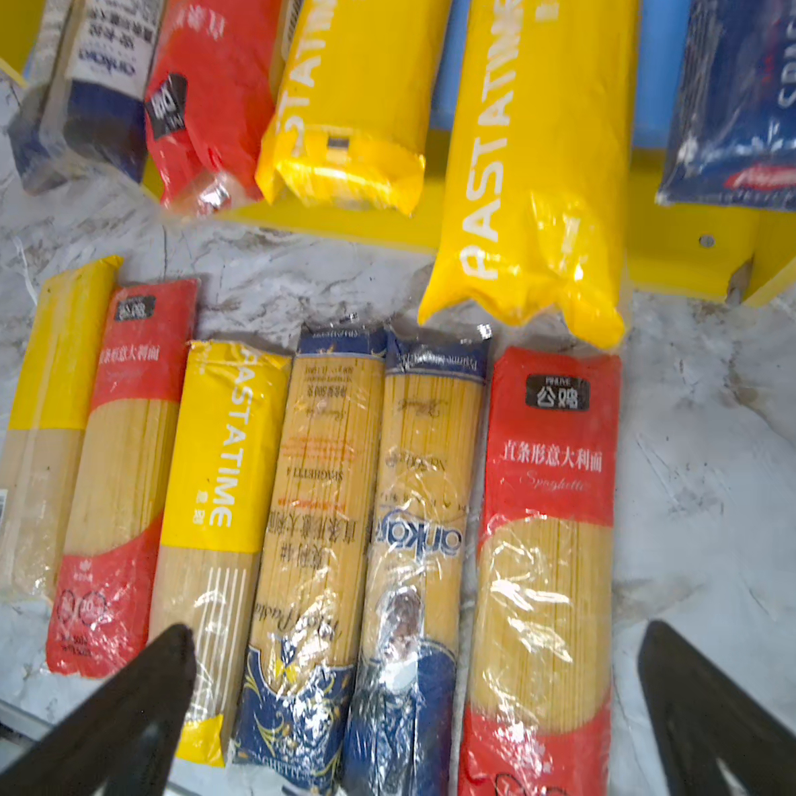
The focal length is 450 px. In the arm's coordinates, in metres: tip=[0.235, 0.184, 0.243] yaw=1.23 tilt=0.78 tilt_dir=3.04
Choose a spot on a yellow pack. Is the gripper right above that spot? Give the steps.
Yellow pack: pixel (538, 167)
Spot straight below the gripper: (489, 570)
Error right in the picture: about 0.038 m
Error up in the picture: about 0.144 m
Picture right, in the arm's axes = (cos(yaw), sin(yaw)) = (cos(1.23), sin(1.23)) = (0.334, 0.942)
Picture up, in the arm's axes = (-sin(yaw), cos(yaw)) = (-0.942, 0.334)
Move = error right * picture right + error up * picture up = 0.038 * (0.334, 0.942) + 0.144 * (-0.942, 0.334) = (-0.123, 0.084) m
Target = tip + move = (0.235, 0.184) + (-0.123, 0.084) = (0.112, 0.268) m
Length of the move = sqrt((-0.123)^2 + 0.084^2) = 0.149 m
Lined up (within 0.02 m)? 0.149 >= 0.02, so no
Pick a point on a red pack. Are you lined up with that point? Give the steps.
Red pack: pixel (99, 626)
Spot straight below the gripper: (489, 570)
Error right in the picture: about -0.275 m
Error up in the picture: about -0.036 m
Picture right, in the arm's axes = (cos(yaw), sin(yaw)) = (cos(1.23), sin(1.23)) = (0.334, 0.942)
Picture up, in the arm's axes = (-sin(yaw), cos(yaw)) = (-0.942, 0.334)
Move = error right * picture right + error up * picture up = -0.275 * (0.334, 0.942) + (-0.036) * (-0.942, 0.334) = (-0.058, -0.271) m
Target = tip + move = (0.235, 0.184) + (-0.058, -0.271) = (0.177, -0.087) m
Length of the move = sqrt((-0.058)^2 + (-0.271)^2) = 0.277 m
Lined up (within 0.02 m)? 0.277 >= 0.02, so no
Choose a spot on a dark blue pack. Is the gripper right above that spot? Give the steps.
Dark blue pack: pixel (788, 105)
Spot straight below the gripper: (489, 570)
Error right in the picture: about 0.119 m
Error up in the picture: about 0.147 m
Picture right, in the arm's axes = (cos(yaw), sin(yaw)) = (cos(1.23), sin(1.23)) = (0.334, 0.942)
Picture up, in the arm's axes = (-sin(yaw), cos(yaw)) = (-0.942, 0.334)
Move = error right * picture right + error up * picture up = 0.119 * (0.334, 0.942) + 0.147 * (-0.942, 0.334) = (-0.099, 0.161) m
Target = tip + move = (0.235, 0.184) + (-0.099, 0.161) = (0.136, 0.345) m
Length of the move = sqrt((-0.099)^2 + 0.161^2) = 0.189 m
Lined up (within 0.02 m)? 0.189 >= 0.02, so no
